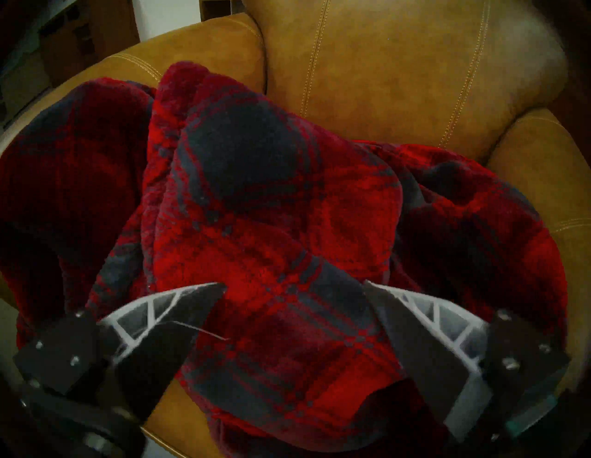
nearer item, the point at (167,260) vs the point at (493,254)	The point at (167,260).
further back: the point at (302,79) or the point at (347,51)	The point at (302,79).
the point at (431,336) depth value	63 mm.
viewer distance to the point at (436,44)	313 mm.
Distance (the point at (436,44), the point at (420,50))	31 mm.
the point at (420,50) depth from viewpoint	327 mm.
